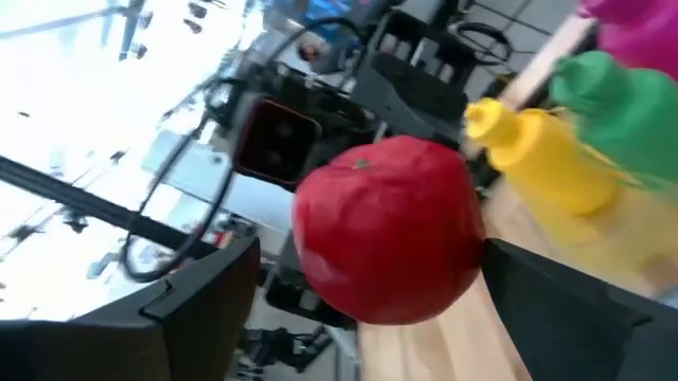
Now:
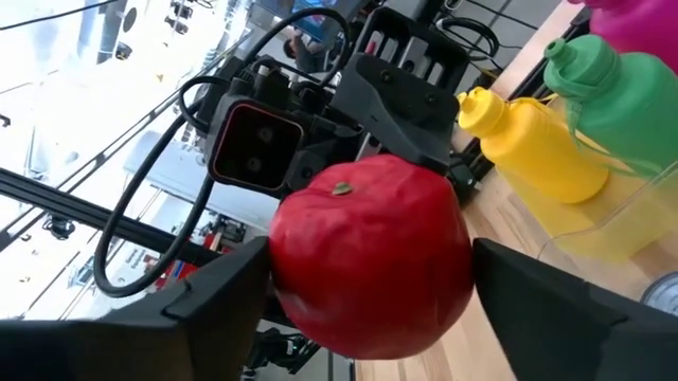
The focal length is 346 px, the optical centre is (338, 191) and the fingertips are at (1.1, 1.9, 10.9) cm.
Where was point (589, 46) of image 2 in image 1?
[596, 62]
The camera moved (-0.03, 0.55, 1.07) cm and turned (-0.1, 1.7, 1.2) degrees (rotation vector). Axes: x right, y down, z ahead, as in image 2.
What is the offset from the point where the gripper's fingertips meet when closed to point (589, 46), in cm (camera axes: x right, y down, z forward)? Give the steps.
In image 1: (596, 62)
Lens distortion: small
Corrected for the turn = (596, 62) rotated by (0.1, -1.7, -1.2) degrees = (578, 59)
Parallax in y = 59 − 46 = 13 px
Pixels from centre = 59 − 191 = -132 px
Depth = (focal length × move down − pixels from centre × move ahead) / parallax = (346 × 0.55 − (-132) × 1.07) / 13 = (190.3 − (-141.24)) / 13 = 331.54 / 13 = 25.5 cm
Right of the camera ≈ 18.7 cm
Down from the camera ≈ -10.9 cm
From the fingertips = (right, down, depth) − fingertips = (18.7, -10.9, 25.5) − (1.1, 1.9, 10.9) = (17.6, -12.8, 14.6) cm
Between the fingers? no
